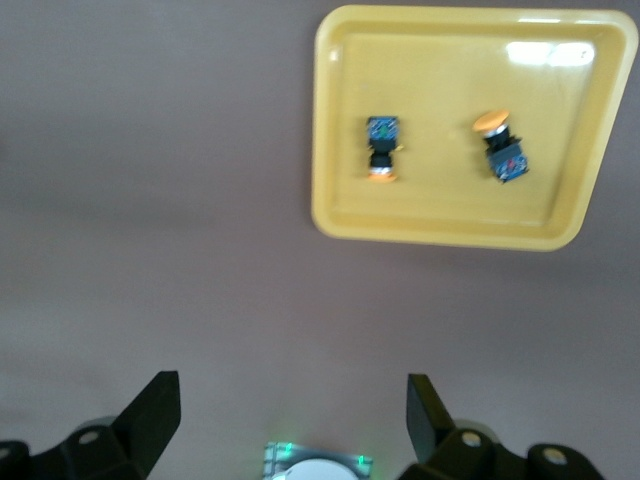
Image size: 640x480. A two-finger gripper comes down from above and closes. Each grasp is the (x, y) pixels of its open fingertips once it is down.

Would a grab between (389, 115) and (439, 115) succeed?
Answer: No

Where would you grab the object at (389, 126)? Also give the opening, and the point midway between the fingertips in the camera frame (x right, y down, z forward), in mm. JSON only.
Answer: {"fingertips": [[360, 149], [403, 148]], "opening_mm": 52, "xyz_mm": [73, -115, 479]}

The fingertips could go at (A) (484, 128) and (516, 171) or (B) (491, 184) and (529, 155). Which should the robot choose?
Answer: B

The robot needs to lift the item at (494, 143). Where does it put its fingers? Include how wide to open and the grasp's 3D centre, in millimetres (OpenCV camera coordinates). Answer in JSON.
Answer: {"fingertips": [[474, 156], [524, 134]], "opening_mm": 61, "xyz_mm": [212, -115, 463]}

